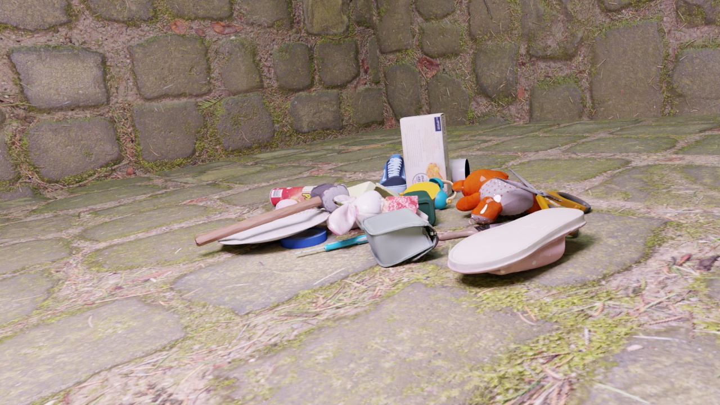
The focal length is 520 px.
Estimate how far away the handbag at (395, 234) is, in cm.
88.3
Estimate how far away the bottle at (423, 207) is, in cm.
109.6
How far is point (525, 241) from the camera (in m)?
0.752
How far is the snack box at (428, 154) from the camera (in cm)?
129.4
